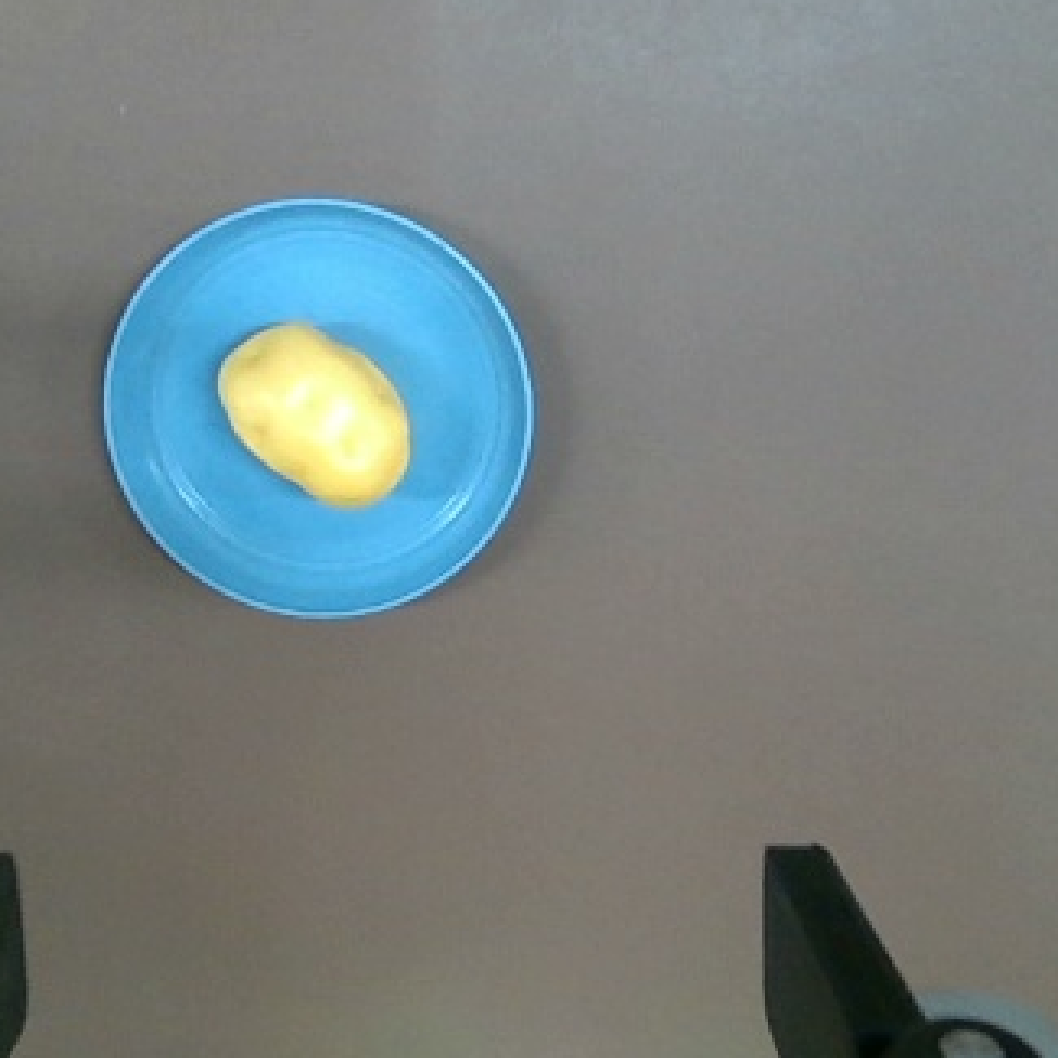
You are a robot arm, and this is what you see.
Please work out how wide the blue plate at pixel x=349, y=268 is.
It's about 20 cm across.
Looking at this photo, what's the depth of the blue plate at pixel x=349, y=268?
Somewhere near 57 cm.
